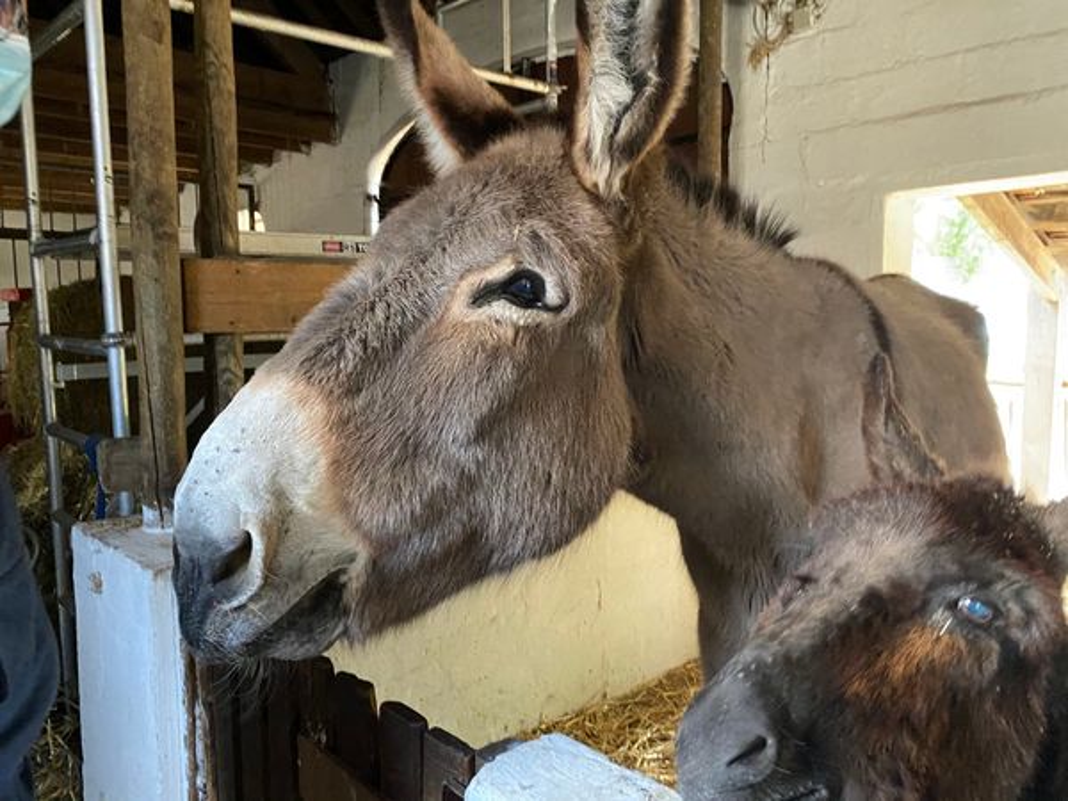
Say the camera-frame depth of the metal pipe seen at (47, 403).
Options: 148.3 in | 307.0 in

148.3 in

